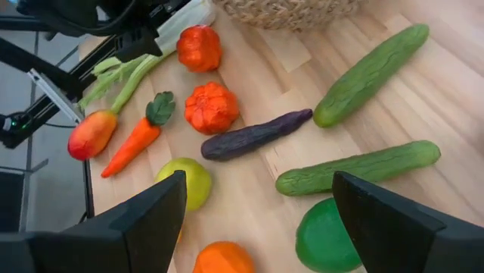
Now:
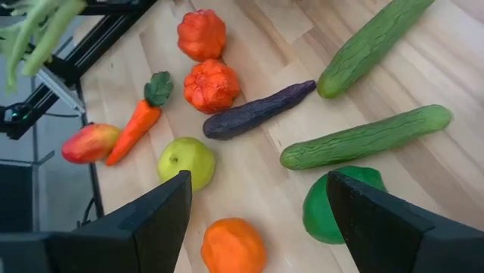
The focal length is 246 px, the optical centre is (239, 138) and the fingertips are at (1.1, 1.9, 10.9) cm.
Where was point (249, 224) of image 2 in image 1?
[242, 249]
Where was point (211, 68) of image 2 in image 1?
[212, 91]
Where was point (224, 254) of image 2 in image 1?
out of view
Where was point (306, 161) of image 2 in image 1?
[301, 188]
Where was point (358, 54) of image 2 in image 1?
[353, 88]
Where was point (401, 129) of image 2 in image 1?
[392, 162]
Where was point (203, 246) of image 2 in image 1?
[195, 270]
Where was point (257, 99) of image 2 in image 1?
[255, 124]
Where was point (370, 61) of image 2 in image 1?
[364, 95]
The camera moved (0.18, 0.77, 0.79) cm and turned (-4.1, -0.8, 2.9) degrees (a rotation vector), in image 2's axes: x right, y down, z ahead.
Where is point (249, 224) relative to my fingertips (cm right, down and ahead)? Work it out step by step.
In image 1: (242, 249)
Lens distortion: small
Corrected for the turn = (242, 249) rotated by (4.1, 0.8, -2.9) degrees = (250, 228)
Disparity in y = 228 - 224 = 4 px, too small to triangulate
Depth by eye ≈ 28.6 cm
Right of the camera = (x - centre x) · depth / focal length = (249 - 239) · 28.6 / 246 = 1.2 cm
Down from the camera = (y - centre y) · depth / focal length = (224 - 138) · 28.6 / 246 = 10.0 cm
Offset = (right, down, depth) - fingertips = (1.2, 10.0, 28.6) - (1.1, 1.9, 10.9) = (0.1, 8.1, 17.7) cm
Is that point where the fingertips would close? no
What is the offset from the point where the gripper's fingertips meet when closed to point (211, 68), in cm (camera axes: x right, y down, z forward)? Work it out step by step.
In image 1: (212, 91)
Lens distortion: small
Corrected for the turn = (212, 91) rotated by (4.1, 0.8, -2.9) degrees = (212, 74)
Disparity in y = 74 - 68 = 6 px, too small to triangulate
Depth by eye ≈ 34.1 cm
Right of the camera = (x - centre x) · depth / focal length = (211 - 239) · 34.1 / 246 = -3.9 cm
Down from the camera = (y - centre y) · depth / focal length = (68 - 138) · 34.1 / 246 = -9.7 cm
Offset = (right, down, depth) - fingertips = (-3.9, -9.7, 34.1) - (1.1, 1.9, 10.9) = (-5.0, -11.6, 23.2) cm
Is that point where the fingertips would close? no
